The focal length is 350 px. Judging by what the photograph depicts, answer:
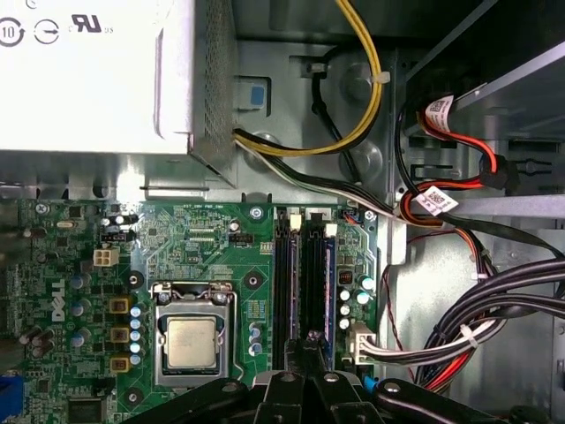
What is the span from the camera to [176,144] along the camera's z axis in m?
0.081

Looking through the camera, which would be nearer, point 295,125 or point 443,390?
point 443,390

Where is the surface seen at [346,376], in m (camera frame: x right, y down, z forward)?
(0.021, 0.052, 0.112)

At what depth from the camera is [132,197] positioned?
225 mm

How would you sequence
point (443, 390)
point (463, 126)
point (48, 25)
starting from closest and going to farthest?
point (48, 25)
point (443, 390)
point (463, 126)

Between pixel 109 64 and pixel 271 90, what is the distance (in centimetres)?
16.5

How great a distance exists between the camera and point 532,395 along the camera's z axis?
256 millimetres

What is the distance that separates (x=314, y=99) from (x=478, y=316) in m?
0.162

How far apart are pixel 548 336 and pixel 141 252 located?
0.296 m

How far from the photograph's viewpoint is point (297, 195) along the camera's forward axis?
0.234 meters

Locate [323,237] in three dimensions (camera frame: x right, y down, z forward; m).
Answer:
(0.026, 0.012, 0.213)

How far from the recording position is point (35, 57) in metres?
0.078

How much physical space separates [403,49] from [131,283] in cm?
23.4

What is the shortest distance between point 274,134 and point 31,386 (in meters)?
0.223

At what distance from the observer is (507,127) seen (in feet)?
0.662

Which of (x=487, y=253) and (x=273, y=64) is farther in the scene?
(x=273, y=64)

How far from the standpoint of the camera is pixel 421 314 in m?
0.247

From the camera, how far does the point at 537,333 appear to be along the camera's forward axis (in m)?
0.256

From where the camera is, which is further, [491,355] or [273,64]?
[491,355]

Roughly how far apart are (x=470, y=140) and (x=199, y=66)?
128 millimetres

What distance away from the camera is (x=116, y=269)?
0.219m

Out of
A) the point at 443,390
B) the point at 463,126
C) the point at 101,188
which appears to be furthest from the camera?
the point at 101,188

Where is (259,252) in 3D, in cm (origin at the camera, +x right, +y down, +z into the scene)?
(-1.4, 2.3, 22.4)
